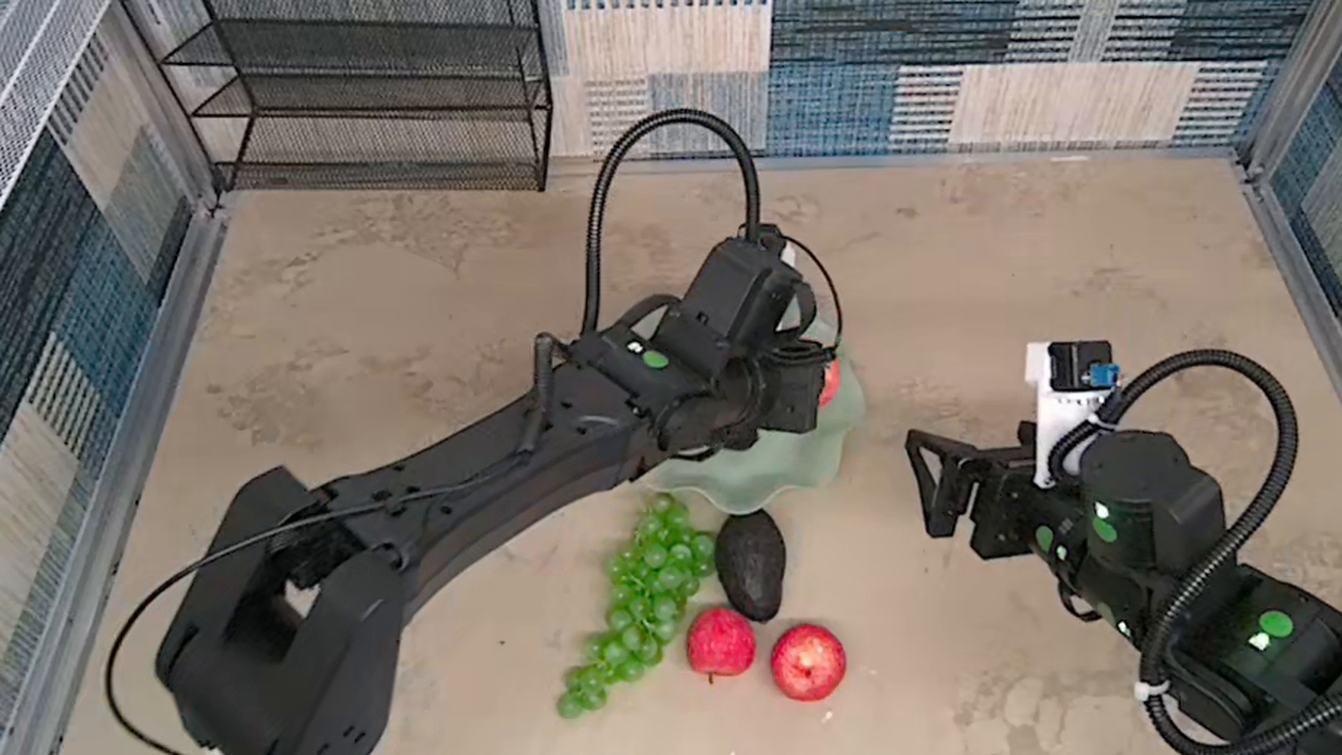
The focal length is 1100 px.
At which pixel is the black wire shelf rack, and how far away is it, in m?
(324, 26), 1.130 m
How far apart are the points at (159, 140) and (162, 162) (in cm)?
2.5
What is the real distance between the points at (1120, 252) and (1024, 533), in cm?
54.7
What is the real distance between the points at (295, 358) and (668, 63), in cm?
48.4
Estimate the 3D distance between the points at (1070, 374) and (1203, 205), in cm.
62.8
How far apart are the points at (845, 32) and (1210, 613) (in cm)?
71.2
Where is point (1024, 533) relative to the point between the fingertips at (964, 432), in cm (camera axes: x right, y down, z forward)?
1.4, 4.9, -9.8
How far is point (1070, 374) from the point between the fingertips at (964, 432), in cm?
13.6
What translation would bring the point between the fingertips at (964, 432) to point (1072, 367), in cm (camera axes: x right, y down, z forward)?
3.6, -5.8, -12.1
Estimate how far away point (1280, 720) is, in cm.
54.6
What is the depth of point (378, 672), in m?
0.485
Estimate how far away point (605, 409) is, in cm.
59.9
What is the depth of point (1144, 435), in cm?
61.3
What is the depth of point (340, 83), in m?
1.177
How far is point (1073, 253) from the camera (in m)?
1.171
